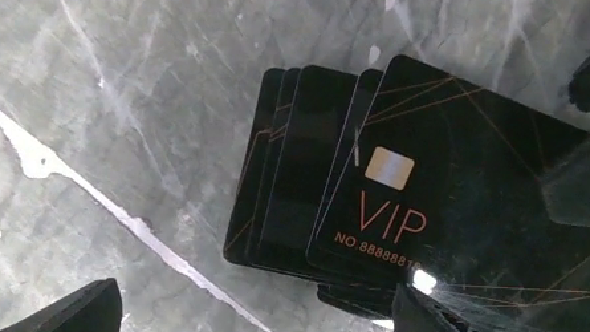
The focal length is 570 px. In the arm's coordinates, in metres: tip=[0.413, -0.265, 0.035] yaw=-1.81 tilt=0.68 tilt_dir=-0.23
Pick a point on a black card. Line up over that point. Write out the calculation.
Black card: pixel (235, 251)
Spot straight below the gripper: (257, 274)
Error right in the image ≈ -0.005 m
Error up in the image ≈ 0.009 m
Image right, in the arm's axes = (cos(yaw), sin(yaw)) = (cos(-1.81), sin(-1.81)) = (-0.237, -0.972)
Image up, in the arm's axes = (-sin(yaw), cos(yaw)) = (0.972, -0.237)
Move = error right · image right + error up · image up = -0.005 · (-0.237, -0.972) + 0.009 · (0.972, -0.237) = (0.010, 0.003) m
Target = tip + move = (0.413, -0.265) + (0.010, 0.003) = (0.423, -0.262) m
Length of the move = √(0.010² + 0.003²) = 0.010 m
Already lined up (within 0.02 m)? 0.010 < 0.02, so yes
